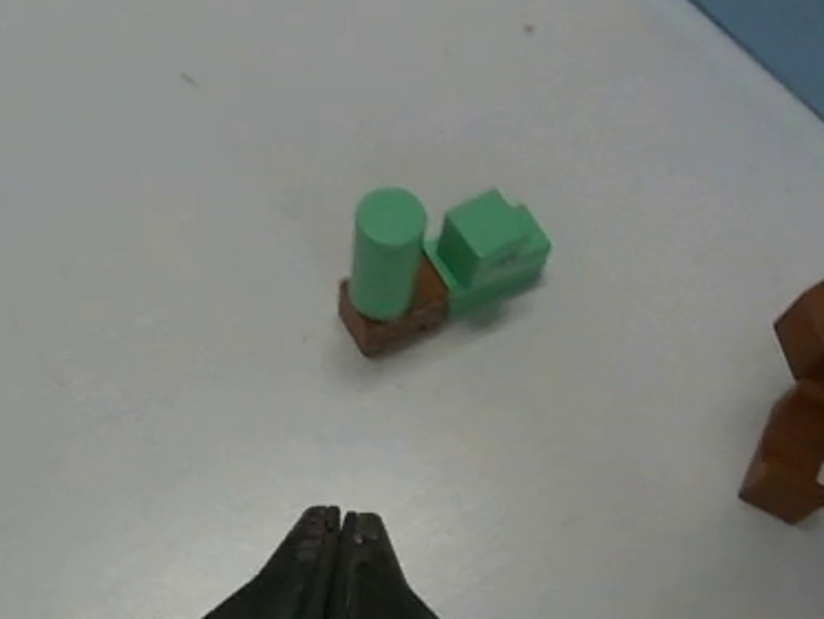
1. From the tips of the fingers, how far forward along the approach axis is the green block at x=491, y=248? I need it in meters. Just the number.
0.228
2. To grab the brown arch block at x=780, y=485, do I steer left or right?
right
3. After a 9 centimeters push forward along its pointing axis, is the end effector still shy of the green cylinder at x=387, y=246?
Yes
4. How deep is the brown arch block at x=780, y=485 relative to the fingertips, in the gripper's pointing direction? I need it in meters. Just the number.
0.148
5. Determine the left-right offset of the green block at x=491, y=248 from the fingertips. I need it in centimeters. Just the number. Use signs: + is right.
5.6
